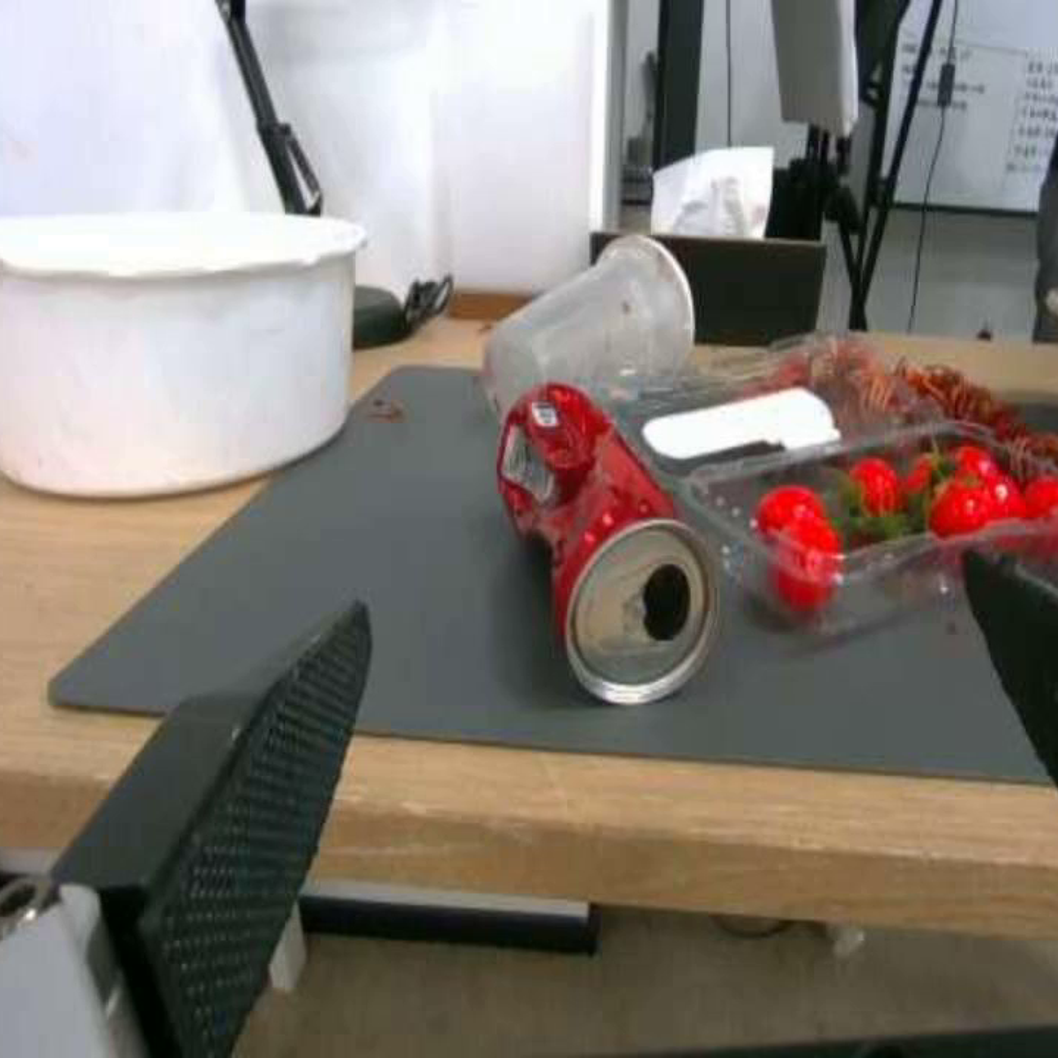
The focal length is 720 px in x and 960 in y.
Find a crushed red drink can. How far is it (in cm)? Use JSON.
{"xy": [634, 575], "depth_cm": 23.2}
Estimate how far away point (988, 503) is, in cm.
32.8
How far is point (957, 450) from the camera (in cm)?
38.7
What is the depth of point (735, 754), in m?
0.228
